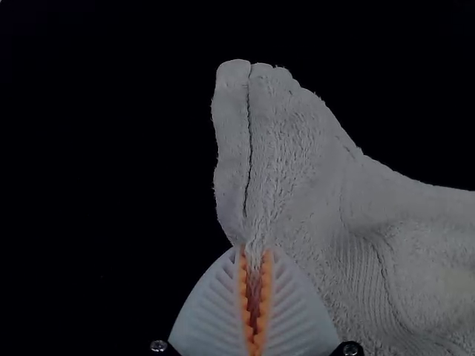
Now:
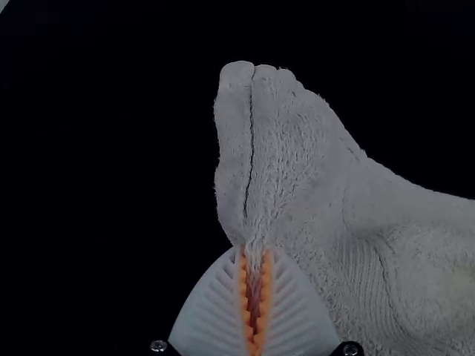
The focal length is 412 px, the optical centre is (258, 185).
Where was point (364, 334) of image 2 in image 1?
[363, 332]
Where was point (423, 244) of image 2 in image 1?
[423, 241]
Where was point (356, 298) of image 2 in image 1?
[355, 295]
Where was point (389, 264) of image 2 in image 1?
[388, 261]
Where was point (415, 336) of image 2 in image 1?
[415, 333]
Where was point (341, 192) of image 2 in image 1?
[340, 188]
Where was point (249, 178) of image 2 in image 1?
[248, 178]
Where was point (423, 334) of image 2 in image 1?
[422, 331]
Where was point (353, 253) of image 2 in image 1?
[353, 250]
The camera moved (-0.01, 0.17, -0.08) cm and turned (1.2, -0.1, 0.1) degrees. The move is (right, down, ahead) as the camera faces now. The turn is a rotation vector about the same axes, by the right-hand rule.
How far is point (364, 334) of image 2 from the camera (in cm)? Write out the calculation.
Match in image 1: (363, 332)
Lens distortion: too large to triangulate
Depth ≈ 13.8 cm
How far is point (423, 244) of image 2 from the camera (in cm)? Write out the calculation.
Match in image 1: (423, 241)
Lens distortion: too large to triangulate
Depth ≈ 14.5 cm
